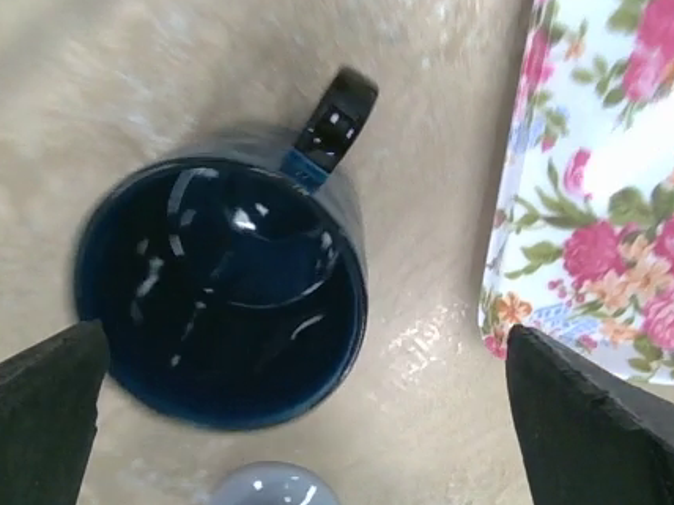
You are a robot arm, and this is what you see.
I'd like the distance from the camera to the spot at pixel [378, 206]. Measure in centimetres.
Estimated at 27.6 centimeters.
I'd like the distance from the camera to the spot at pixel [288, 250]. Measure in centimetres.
Estimated at 25.7 centimeters.
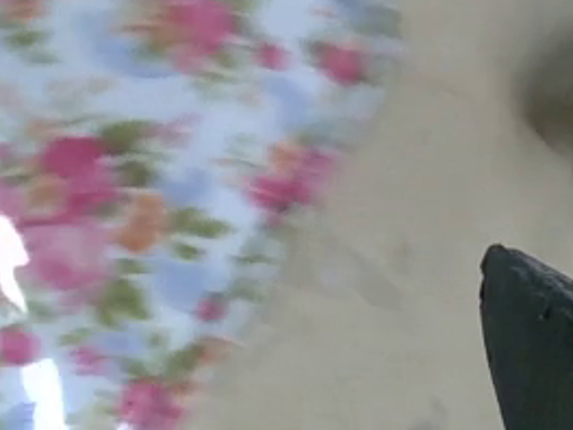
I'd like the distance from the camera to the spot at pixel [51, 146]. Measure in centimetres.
Estimated at 35.6 centimeters.
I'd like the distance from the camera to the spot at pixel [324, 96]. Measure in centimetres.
Estimated at 39.7 centimeters.
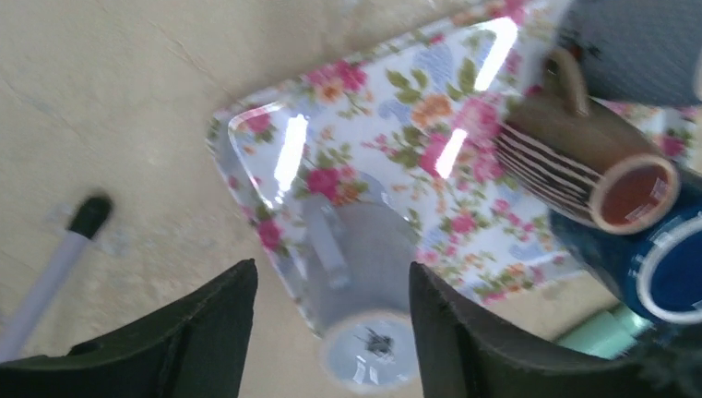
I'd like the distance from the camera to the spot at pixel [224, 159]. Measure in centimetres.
Estimated at 24.8 centimeters.
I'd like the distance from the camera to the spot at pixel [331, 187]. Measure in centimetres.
Estimated at 27.2 centimeters.
